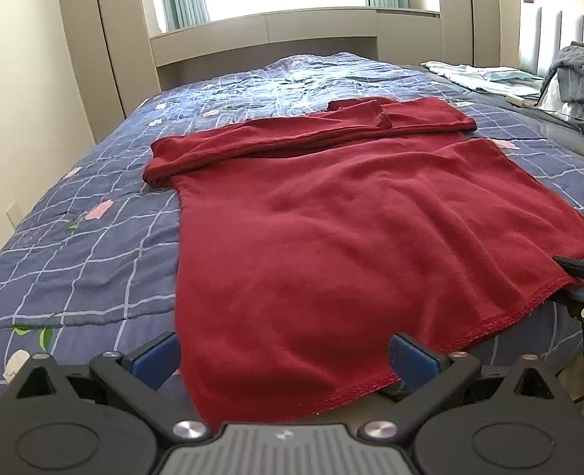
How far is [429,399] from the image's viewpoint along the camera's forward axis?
6.9 centimetres

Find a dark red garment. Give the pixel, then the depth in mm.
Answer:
[351, 237], 251 mm

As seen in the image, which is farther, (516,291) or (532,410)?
(516,291)

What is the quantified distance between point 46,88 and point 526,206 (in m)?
2.035

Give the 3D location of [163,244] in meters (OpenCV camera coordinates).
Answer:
(-0.120, 0.006, 0.287)

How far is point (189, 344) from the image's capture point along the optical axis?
191 mm

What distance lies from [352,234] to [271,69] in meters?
1.303

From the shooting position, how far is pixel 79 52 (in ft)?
4.852

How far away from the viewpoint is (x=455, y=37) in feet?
5.598

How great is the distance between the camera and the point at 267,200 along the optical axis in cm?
33.2

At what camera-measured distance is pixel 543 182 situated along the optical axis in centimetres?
29.8

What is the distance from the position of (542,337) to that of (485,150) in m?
0.247

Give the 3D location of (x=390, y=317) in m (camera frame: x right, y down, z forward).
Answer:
(0.061, 0.049, 0.190)

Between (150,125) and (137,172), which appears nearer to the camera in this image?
(137,172)

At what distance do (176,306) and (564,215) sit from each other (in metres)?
0.354

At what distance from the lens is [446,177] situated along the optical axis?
0.307 meters

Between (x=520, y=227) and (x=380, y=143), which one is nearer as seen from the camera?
(x=520, y=227)

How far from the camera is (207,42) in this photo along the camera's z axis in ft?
5.398

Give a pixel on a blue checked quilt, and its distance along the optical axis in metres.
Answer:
[76, 259], 0.292 metres
